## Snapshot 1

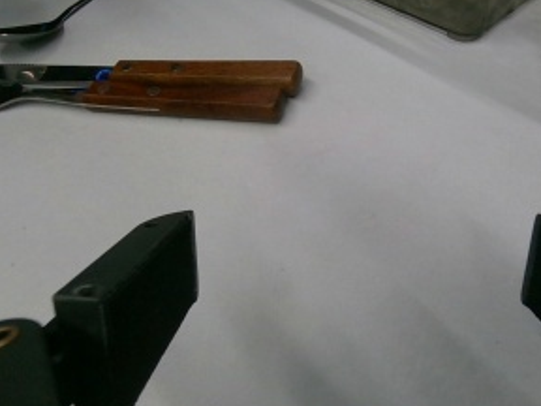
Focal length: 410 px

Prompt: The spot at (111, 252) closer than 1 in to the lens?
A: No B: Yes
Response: A: No

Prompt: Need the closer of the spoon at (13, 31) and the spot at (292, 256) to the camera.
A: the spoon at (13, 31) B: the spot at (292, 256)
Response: B: the spot at (292, 256)

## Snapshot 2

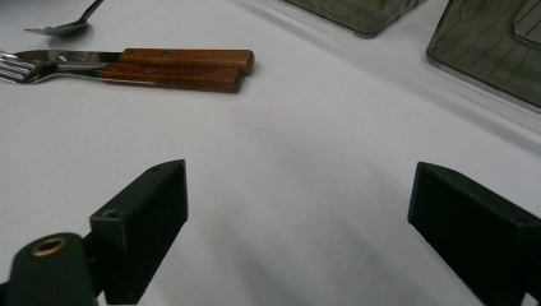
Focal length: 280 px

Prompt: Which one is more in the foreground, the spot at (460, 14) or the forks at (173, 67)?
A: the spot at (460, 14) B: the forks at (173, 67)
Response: A: the spot at (460, 14)

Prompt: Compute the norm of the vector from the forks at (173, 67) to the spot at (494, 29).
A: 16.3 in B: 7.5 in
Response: B: 7.5 in

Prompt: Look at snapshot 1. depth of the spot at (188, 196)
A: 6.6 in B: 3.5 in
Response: A: 6.6 in

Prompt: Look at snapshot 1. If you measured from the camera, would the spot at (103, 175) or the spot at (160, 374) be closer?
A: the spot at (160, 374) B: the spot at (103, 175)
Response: A: the spot at (160, 374)

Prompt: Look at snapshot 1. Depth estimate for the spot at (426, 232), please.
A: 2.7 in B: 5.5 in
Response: B: 5.5 in

